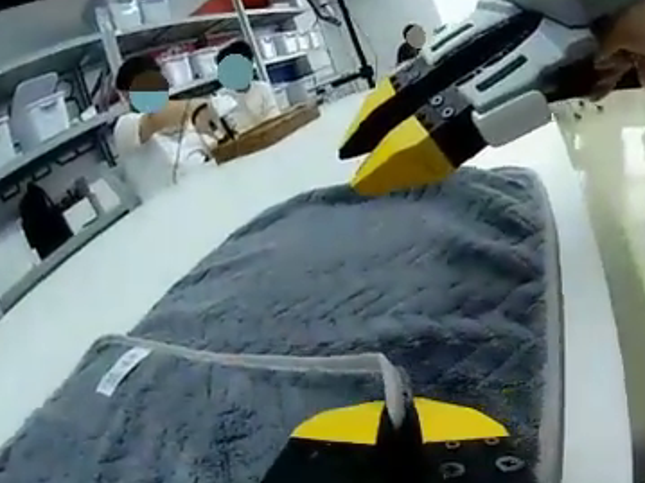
From the viewpoint of this shot, is the white table @ column 83, row 289 under 100 centimetres away? Answer in JSON. Answer: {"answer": true}
Work out how far the white label @ column 121, row 368 is from the camera's viewpoint. I need it in centimeters. Answer in JSON. Answer: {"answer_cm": 25.0}
I need to know: is the wooden box @ column 265, row 131 nearer the camera than the grey towel @ column 353, row 272 is? Answer in JSON. Answer: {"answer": false}
What's the distance from my viewpoint to the spot at column 523, row 410, in centimeters? Answer in JSON. Answer: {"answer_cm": 11.3}
Please estimate how far the grey towel @ column 353, row 272 lies from the wooden box @ column 265, row 131. I need it in centimeters. Answer in JSON. Answer: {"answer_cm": 92.8}
